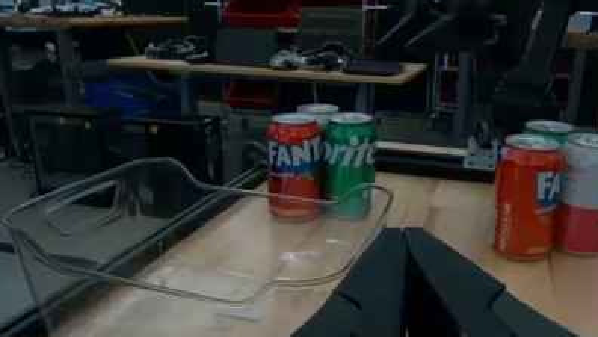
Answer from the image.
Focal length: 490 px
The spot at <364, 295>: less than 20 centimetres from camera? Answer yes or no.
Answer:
yes
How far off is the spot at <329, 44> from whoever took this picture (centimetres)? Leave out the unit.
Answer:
319.7
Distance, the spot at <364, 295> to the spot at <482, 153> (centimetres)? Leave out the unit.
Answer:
75.5
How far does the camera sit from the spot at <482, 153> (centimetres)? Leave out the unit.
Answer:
76.9
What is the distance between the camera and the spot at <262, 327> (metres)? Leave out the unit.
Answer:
0.406
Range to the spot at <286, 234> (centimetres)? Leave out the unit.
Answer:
56.8
